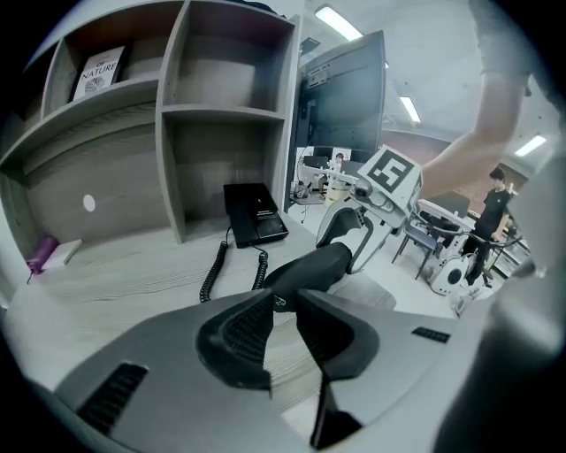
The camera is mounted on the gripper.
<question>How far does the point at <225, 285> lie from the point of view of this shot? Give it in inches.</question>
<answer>7.5</answer>
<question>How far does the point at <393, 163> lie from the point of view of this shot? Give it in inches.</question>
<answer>5.8</answer>
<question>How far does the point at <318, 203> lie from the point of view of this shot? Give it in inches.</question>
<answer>39.5</answer>
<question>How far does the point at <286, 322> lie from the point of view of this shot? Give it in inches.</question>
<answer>6.0</answer>
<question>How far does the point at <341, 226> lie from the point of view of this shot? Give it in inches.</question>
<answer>9.8</answer>
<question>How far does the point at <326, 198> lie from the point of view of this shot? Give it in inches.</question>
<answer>110.1</answer>
